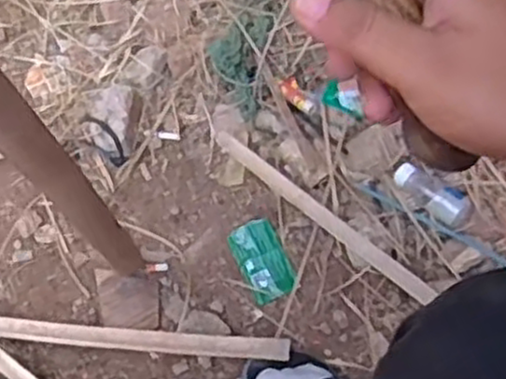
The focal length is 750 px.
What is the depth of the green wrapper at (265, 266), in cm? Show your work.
Endpoints: (245, 223), (282, 298)
Real span ≈ 10.1 cm
Span in the image = √((282 - 245)² + (298 - 223)²) = 84 px
Distance = focal length · real span / span in the image = 750 · 10.1 / 84 = 90.2 cm
